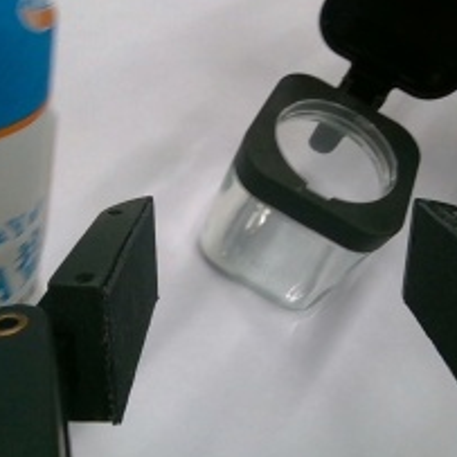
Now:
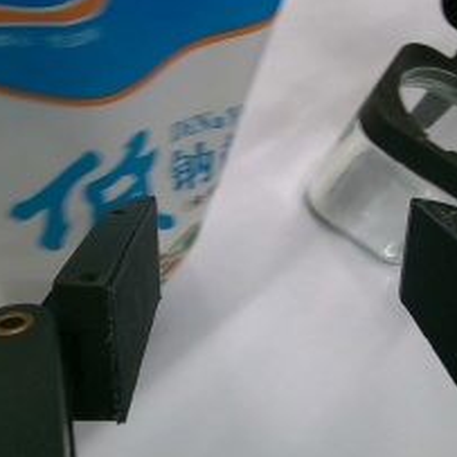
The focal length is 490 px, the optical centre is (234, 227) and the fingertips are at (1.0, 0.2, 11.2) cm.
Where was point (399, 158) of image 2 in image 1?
[280, 208]
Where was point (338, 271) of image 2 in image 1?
[238, 322]
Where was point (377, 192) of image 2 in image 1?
[272, 235]
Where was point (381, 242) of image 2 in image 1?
[283, 285]
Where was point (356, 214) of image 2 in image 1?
[254, 258]
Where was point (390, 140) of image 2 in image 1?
[268, 191]
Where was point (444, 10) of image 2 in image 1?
[324, 35]
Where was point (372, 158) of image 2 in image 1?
[254, 208]
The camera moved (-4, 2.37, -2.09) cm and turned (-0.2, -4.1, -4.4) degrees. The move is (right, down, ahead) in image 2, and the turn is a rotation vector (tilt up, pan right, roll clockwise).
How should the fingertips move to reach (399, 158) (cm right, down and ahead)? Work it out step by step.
In image 1: (280, 208)
Lens distortion: small
With the camera's turn undone = (280, 208) rotated by (0.2, 4.1, 4.4) degrees = (317, 211)
Shift in x = 317 - 399 = -82 px
Pixels from centre = 317 - 234 = 83 px
Depth = (focal length * move right - pixels from centre * move ahead) / shift = (490 * (-4) - 83 * (-2.09)) / (-82) = (-1960 - (-173.47)) / (-82) = -1786.53 / (-82) = 21.8 cm
Right of the camera = (x - centre x) * depth / focal length = (399 - 234) * 21.8 / 490 = 7.3 cm
Down from the camera = (y - centre y) * depth / focal length = (158 - 227) * 21.8 / 490 = -3.1 cm
From the fingertips = (right, down, depth) - fingertips = (7.3, -3.1, 21.8) - (1.0, 0.2, 11.2) = (6.3, -3.3, 10.6) cm
If I closed now, would that point be between the fingertips? no
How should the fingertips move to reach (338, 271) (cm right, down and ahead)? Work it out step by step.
In image 1: (238, 322)
Lens distortion: small
With the camera's turn undone = (238, 322) rotated by (0.2, 4.1, 4.4) degrees = (266, 322)
Shift in x = 266 - 338 = -72 px
Pixels from centre = 266 - 234 = 32 px
Depth = (focal length * move right - pixels from centre * move ahead) / shift = (490 * (-4) - 32 * (-2.09)) / (-72) = (-1960 - (-66.88)) / (-72) = -1893.12 / (-72) = 26.3 cm
Right of the camera = (x - centre x) * depth / focal length = (338 - 234) * 26.3 / 490 = 5.6 cm
Down from the camera = (y - centre y) * depth / focal length = (271 - 227) * 26.3 / 490 = 2.4 cm
From the fingertips = (right, down, depth) - fingertips = (5.6, 2.4, 26.3) - (1.0, 0.2, 11.2) = (4.6, 2.2, 15.1) cm
If I closed now, would that point be between the fingertips? no
